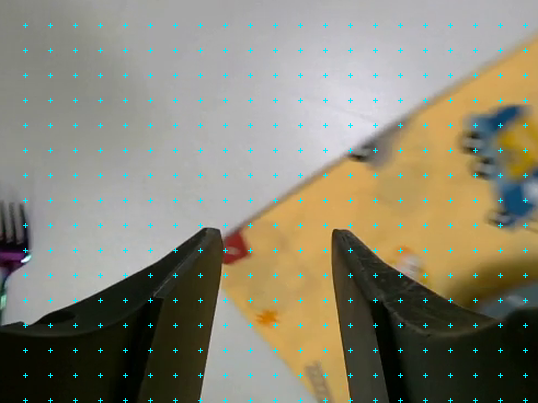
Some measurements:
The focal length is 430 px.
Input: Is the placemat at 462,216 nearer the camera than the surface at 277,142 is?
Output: no
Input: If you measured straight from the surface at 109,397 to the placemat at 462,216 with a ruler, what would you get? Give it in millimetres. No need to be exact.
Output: distance from the surface at 109,397 to the placemat at 462,216 is roughly 345 mm
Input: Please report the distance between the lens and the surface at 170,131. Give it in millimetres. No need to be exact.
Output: The scene depth at the surface at 170,131 is 283 mm.
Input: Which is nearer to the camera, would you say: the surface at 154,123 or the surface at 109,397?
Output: Between the surface at 154,123 and the surface at 109,397, the one more in the foreground is the surface at 109,397.
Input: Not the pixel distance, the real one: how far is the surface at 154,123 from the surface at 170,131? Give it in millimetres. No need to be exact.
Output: Going straight from the surface at 154,123 to the surface at 170,131 covers 10 mm.
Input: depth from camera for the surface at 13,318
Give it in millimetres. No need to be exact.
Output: The camera sees the surface at 13,318 at a depth of 309 mm.
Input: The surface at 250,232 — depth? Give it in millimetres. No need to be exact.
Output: The camera sees the surface at 250,232 at a depth of 320 mm.
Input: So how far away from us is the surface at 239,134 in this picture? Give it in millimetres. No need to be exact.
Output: Along the camera's viewing axis, the surface at 239,134 is 292 mm out.
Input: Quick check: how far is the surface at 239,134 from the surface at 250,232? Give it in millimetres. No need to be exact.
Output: In the real scene, the surface at 239,134 and the surface at 250,232 are separated by 74 mm, point to point.
